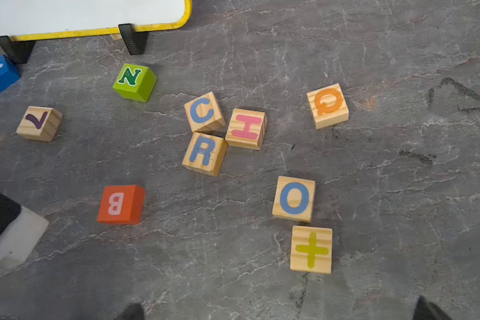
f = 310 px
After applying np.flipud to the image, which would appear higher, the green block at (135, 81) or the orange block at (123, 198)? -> The orange block.
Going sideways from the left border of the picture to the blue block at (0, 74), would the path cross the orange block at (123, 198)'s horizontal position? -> No.
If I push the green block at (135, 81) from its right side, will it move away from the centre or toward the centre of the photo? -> Away from the centre.
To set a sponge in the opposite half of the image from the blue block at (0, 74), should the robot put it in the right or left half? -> Right.
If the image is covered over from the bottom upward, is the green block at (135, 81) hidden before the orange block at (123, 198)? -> No.
